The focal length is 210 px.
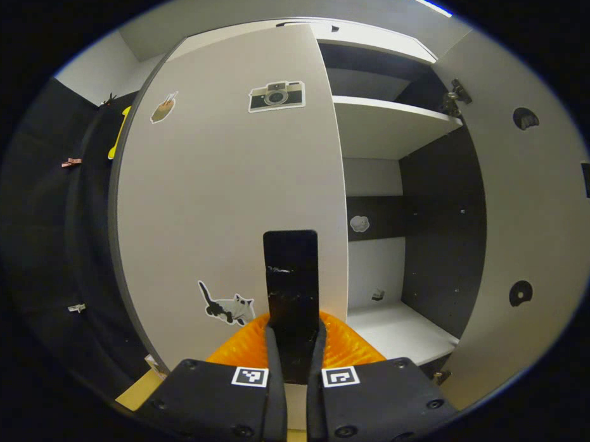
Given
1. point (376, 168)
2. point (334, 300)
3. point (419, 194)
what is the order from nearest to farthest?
point (334, 300) < point (419, 194) < point (376, 168)

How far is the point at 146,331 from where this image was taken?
17.1 centimetres

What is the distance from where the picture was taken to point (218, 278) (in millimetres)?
172

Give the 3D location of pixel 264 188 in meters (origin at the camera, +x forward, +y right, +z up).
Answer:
(0.173, -0.026, 0.032)

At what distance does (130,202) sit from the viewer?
0.559 ft

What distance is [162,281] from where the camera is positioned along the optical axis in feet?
0.562

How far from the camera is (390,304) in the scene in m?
0.488

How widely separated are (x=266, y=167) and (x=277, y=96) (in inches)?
3.63

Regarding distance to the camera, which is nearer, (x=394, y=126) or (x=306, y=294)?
(x=306, y=294)

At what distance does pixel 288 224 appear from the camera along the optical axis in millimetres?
172

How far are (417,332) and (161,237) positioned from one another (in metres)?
0.497

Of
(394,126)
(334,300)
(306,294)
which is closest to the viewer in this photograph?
(306,294)

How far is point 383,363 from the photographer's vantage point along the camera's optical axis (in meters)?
0.061

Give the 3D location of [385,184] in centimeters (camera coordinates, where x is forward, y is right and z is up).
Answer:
(48.3, 23.6, 10.8)

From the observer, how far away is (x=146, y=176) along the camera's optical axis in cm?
17.1

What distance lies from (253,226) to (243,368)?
0.421 feet

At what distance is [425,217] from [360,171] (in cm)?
20.4

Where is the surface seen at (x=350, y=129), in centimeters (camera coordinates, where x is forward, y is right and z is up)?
(30.8, 9.5, 17.9)

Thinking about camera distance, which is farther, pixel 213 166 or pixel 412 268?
pixel 412 268

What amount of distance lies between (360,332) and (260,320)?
368 millimetres

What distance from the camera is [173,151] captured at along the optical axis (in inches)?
6.76

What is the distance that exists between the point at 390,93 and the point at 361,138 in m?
0.215
